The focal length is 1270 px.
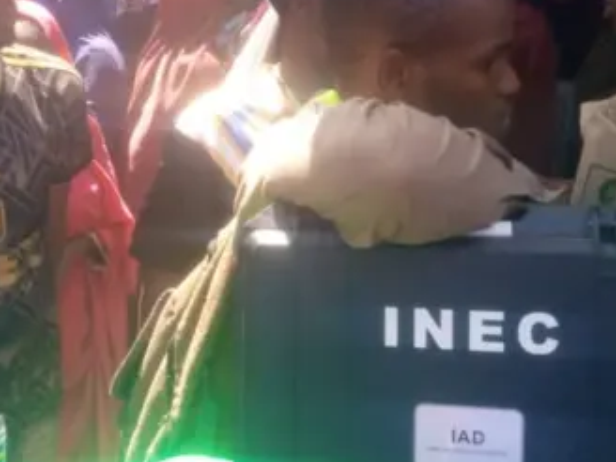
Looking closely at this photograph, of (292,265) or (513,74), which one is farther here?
(513,74)

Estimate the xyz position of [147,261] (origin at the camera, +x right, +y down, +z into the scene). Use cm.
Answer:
(-27, 5, 211)

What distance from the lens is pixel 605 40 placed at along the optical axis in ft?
6.32

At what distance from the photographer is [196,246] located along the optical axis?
1818 mm

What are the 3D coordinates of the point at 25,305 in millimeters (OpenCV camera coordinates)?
(-457, 120, 2042)

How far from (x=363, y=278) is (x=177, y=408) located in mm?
500

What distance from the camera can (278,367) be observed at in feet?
3.15

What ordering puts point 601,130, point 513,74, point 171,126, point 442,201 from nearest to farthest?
point 442,201, point 601,130, point 513,74, point 171,126

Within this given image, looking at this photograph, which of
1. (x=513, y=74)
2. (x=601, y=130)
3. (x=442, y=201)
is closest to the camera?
(x=442, y=201)

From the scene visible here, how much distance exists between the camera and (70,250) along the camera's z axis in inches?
87.9

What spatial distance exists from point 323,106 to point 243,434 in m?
0.29

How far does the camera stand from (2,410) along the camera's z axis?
198 centimetres

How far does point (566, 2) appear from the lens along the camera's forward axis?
7.01 ft

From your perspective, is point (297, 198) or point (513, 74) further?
point (513, 74)

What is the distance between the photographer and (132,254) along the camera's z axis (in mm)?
2196

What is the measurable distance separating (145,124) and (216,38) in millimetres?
195

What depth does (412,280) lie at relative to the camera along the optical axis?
0.92 metres

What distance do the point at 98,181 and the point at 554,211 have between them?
1.40 metres

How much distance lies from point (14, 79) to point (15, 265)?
0.97ft

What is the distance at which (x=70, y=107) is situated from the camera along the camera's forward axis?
2.09 metres

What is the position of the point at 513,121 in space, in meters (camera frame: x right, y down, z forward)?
(0.23, -0.12, 1.43)

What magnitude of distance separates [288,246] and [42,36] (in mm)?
1423
